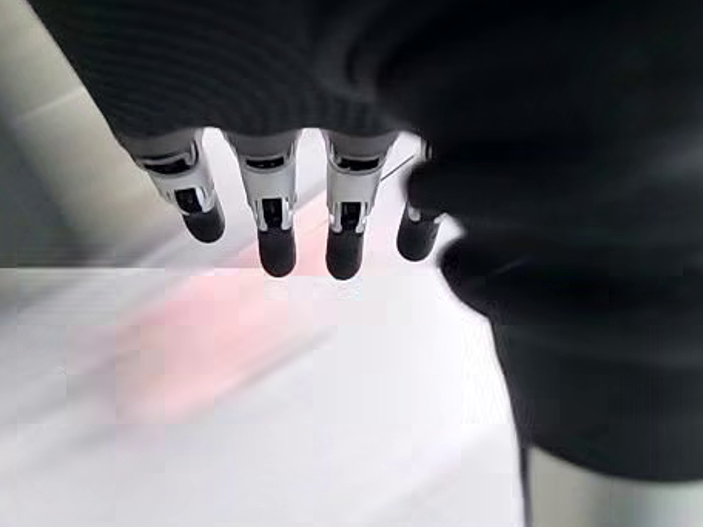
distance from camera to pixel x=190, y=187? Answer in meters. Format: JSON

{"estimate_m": 0.142}

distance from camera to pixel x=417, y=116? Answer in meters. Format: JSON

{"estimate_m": 0.071}

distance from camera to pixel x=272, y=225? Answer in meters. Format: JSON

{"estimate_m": 0.191}

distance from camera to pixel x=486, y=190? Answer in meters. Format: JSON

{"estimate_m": 0.070}

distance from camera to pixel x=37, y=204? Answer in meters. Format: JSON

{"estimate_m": 0.779}

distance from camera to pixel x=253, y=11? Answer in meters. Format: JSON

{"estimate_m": 0.064}

